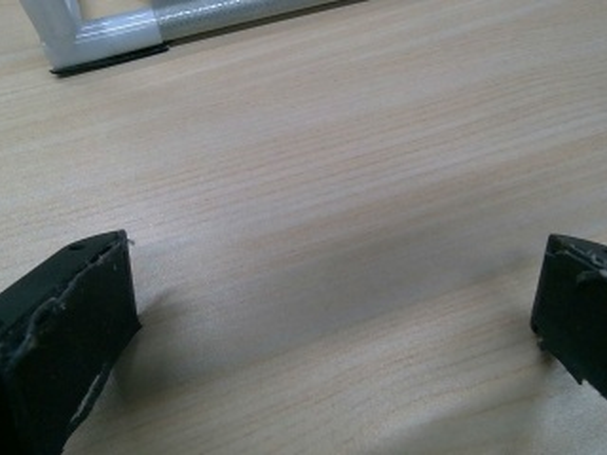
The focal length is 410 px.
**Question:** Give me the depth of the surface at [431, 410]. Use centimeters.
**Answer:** About 9.1 cm.

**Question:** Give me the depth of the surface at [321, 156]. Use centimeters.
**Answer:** About 12.2 cm.

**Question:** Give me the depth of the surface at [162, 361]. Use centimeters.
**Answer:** About 9.5 cm.

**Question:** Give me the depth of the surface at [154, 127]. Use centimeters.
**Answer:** About 12.6 cm.

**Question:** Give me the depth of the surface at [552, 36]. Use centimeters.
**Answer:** About 14.7 cm.

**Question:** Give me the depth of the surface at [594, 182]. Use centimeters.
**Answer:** About 11.9 cm.

